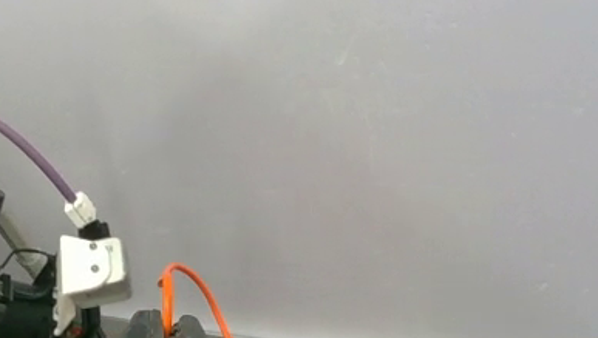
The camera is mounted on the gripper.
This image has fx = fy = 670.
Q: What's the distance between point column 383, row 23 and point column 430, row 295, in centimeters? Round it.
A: ~33cm
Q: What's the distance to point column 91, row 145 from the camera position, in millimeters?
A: ~855mm
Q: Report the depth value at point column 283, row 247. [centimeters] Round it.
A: ~86cm
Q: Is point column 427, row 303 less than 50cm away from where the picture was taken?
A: No
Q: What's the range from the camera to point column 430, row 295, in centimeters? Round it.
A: ~84cm
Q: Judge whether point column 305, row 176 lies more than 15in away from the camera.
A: Yes
